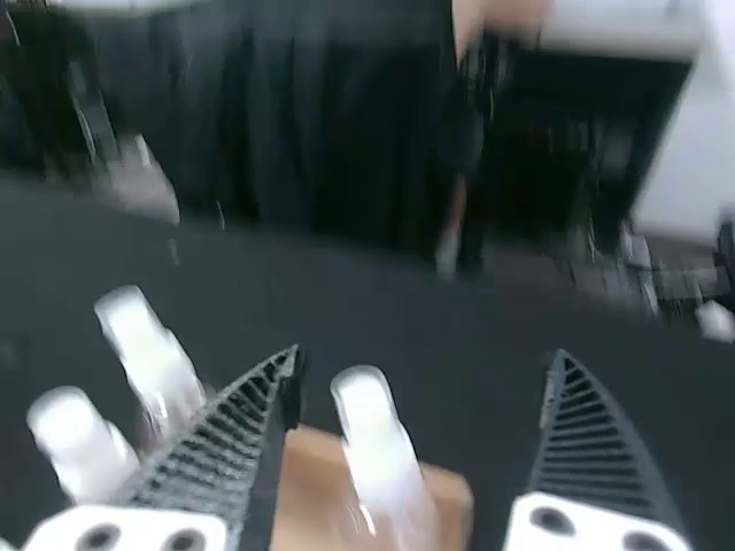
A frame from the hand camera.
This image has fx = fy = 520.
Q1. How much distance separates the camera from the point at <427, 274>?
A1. About 40.5 cm from the camera.

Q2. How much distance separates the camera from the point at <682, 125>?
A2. About 154.7 cm from the camera.

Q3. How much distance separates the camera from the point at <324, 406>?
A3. About 32.0 cm from the camera.

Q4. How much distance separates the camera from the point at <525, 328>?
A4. About 36.5 cm from the camera.

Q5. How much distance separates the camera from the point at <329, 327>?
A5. About 36.6 cm from the camera.

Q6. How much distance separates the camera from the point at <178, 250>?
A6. About 42.6 cm from the camera.

